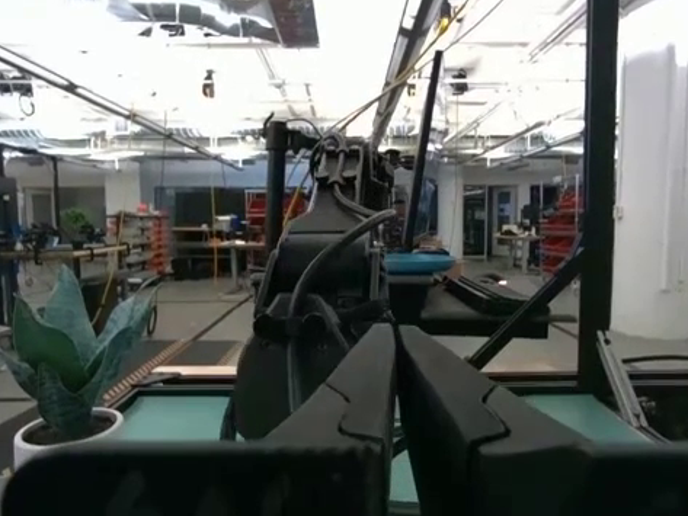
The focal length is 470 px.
depth at the surface at x=437, y=316 = 1.6 m
est. distance the surface at x=687, y=284 to the surface at x=114, y=202 = 6.0 m
foreground pick, the surface at x=441, y=458 vs the surface at x=381, y=342 = the surface at x=441, y=458
